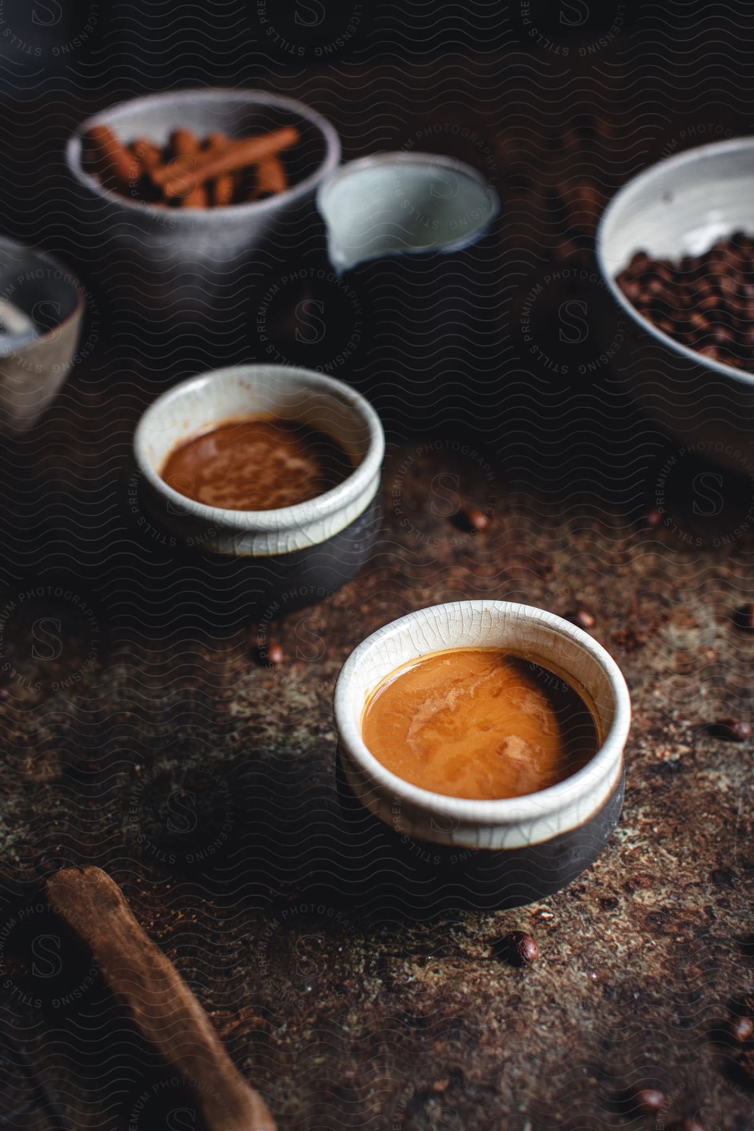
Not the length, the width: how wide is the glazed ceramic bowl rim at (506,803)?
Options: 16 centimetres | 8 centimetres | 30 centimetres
8 centimetres
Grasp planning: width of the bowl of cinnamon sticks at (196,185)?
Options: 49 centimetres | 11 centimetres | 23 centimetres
11 centimetres
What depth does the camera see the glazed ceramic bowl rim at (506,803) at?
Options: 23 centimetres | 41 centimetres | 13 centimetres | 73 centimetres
41 centimetres
